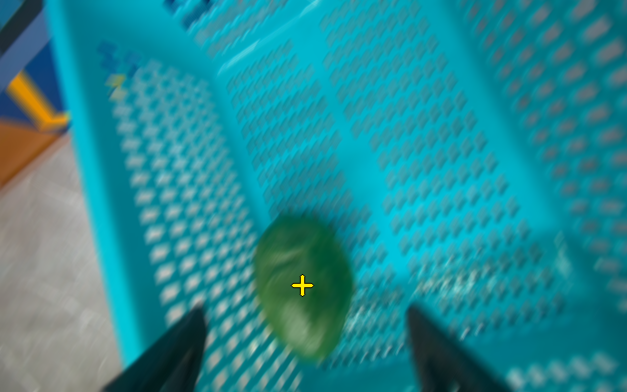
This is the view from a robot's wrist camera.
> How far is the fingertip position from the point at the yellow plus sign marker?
Something like 1.2 inches.
